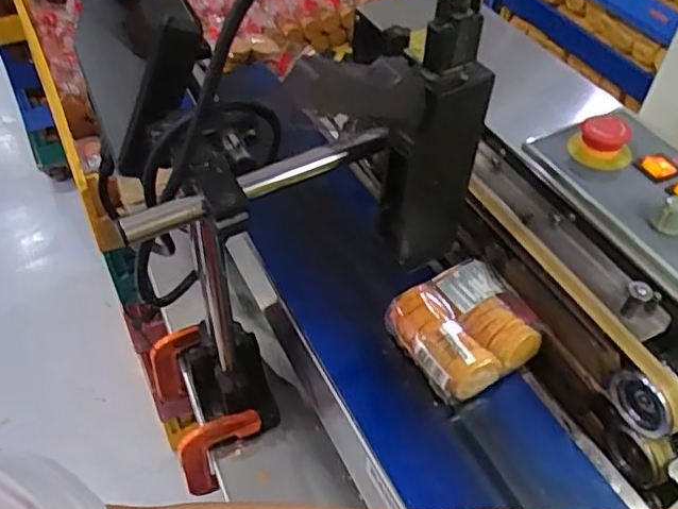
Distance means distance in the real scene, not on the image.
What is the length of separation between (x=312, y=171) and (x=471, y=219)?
17.5cm

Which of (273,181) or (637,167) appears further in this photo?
(637,167)

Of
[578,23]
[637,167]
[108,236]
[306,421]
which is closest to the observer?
[637,167]

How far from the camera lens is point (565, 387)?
515 mm

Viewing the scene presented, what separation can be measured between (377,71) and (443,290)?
21.6 centimetres

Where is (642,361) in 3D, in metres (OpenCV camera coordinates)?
(0.199, 0.071, 0.442)

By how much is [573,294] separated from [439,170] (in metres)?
0.149

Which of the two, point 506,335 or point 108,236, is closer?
point 506,335

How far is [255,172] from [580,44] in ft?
5.013

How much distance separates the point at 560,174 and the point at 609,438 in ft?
0.679

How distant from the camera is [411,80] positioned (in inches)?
14.26

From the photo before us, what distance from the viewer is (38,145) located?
2.115 metres

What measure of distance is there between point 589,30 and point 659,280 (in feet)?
4.474

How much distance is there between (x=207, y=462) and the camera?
2.054ft

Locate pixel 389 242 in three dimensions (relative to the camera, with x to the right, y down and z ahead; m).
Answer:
(0.037, -0.009, 0.484)

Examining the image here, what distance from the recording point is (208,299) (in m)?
0.597

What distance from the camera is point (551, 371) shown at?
1.682 feet

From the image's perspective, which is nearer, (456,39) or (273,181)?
(456,39)

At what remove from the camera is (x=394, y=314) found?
518mm

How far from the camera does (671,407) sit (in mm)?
439

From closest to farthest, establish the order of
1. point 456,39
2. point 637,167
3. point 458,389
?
point 456,39 → point 458,389 → point 637,167

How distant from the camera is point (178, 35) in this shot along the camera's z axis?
43.6 cm

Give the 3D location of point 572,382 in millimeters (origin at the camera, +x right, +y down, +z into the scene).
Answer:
(178, 98, 511)
